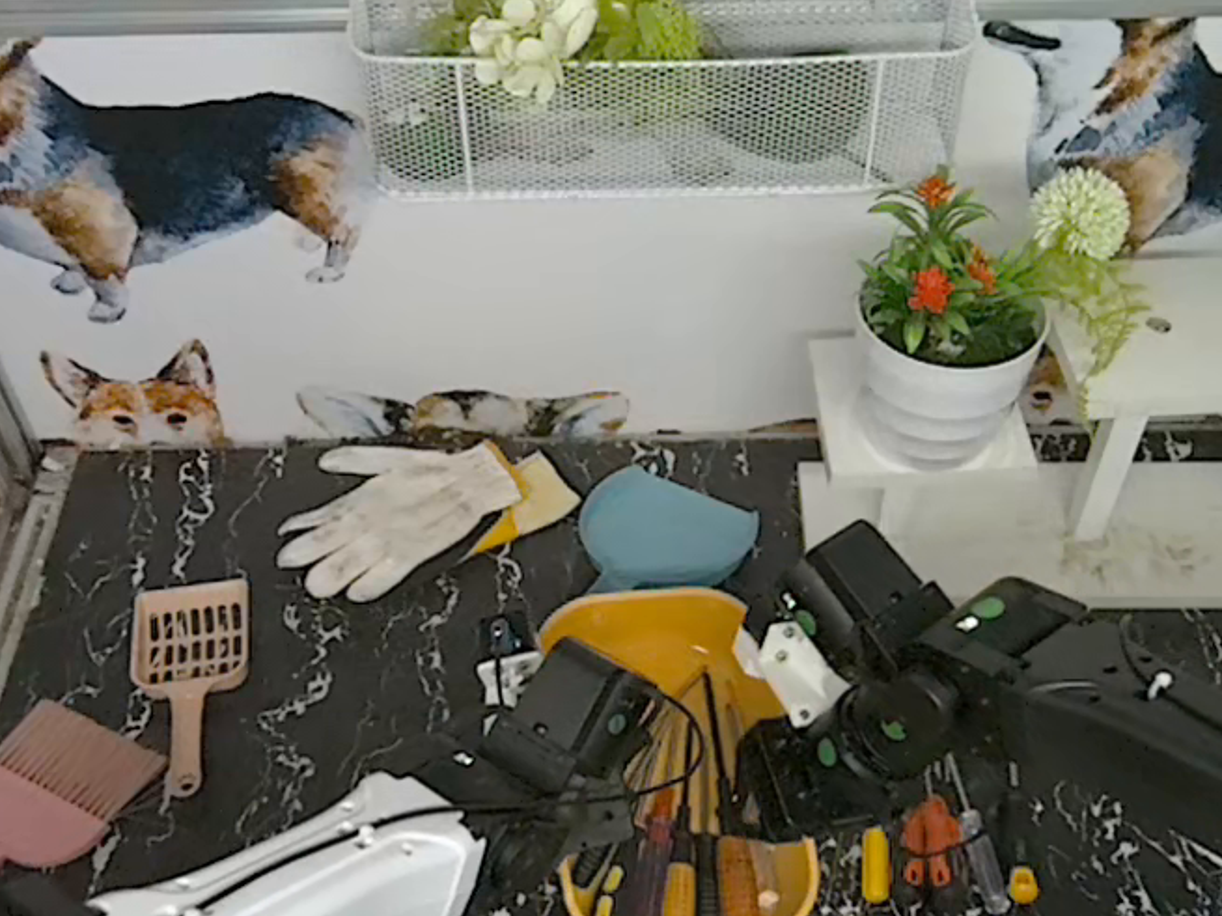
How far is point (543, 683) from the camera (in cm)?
71.1
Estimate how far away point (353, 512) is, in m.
1.16
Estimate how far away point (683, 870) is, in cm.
91.7
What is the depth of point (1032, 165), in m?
1.08
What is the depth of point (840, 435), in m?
1.03
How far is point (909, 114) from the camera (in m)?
1.01
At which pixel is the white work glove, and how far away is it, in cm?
(359, 541), 113.9 cm
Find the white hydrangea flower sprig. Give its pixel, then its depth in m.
(1071, 271), 0.917 m
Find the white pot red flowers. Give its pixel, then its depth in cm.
(924, 411), 94.6 cm
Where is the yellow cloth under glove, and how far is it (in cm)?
(540, 493), 119.3 cm
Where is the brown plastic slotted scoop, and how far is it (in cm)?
(187, 642), 110.5 cm
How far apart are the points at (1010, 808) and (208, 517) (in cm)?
69.9
